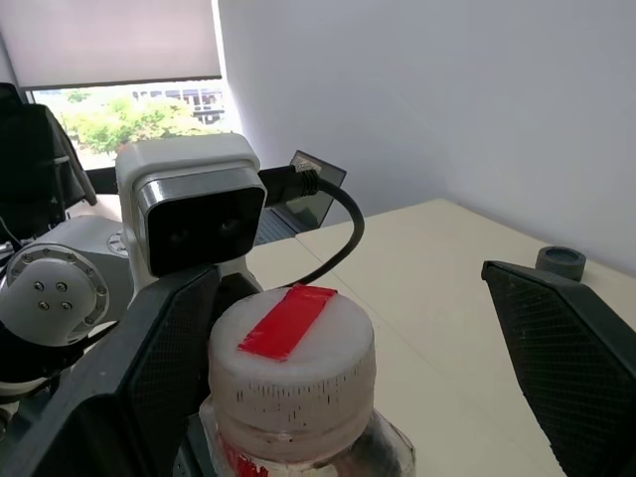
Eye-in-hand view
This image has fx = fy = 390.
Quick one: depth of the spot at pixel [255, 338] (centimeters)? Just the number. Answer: 9.0
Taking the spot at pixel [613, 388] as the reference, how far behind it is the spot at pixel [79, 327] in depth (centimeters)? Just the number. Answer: 16.6
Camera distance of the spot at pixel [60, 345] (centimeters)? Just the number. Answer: 23.3
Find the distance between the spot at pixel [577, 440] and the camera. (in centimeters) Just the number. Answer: 6.8
